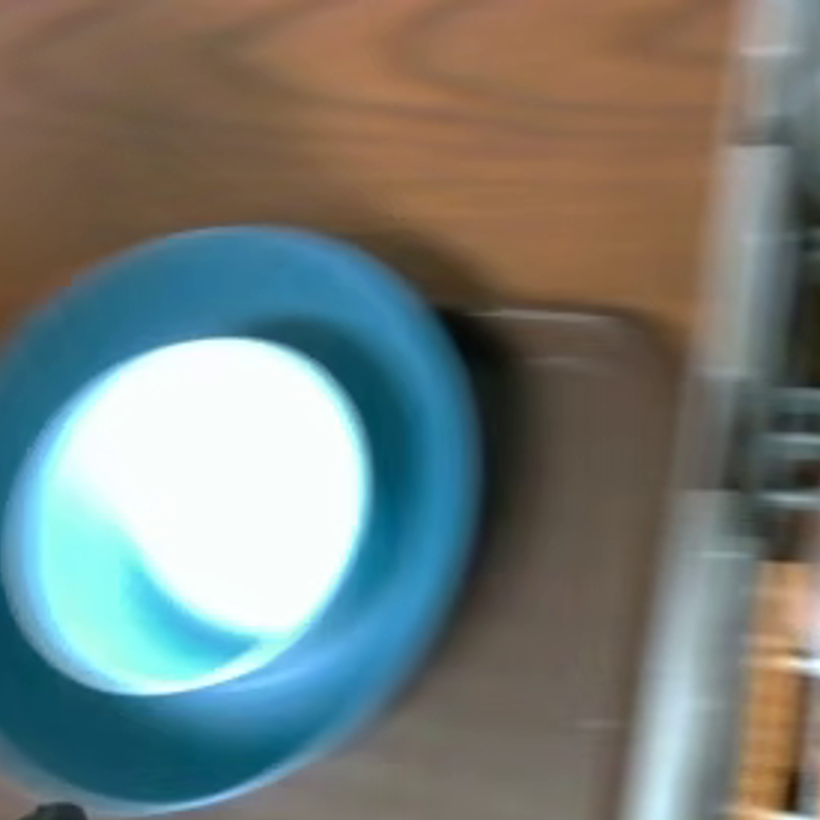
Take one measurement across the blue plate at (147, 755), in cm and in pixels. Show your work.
Physical span ≈ 19.9 cm
Opposite edges: (121, 810), (294, 233)
Apparent span = √((294 − 121)² + (810 − 233)²) = 602 px
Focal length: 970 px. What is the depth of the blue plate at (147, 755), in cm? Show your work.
Depth = focal length × physical span ÷ apparent span = 970 × 19.9 ÷ 602 = 32.1 cm
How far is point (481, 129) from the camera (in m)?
0.39
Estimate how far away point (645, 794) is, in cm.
21.4
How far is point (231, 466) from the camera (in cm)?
36.0
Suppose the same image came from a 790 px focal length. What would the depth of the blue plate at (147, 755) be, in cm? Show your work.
Depth = focal length × physical span ÷ apparent span = 790 × 19.9 ÷ 602 = 26.1 cm
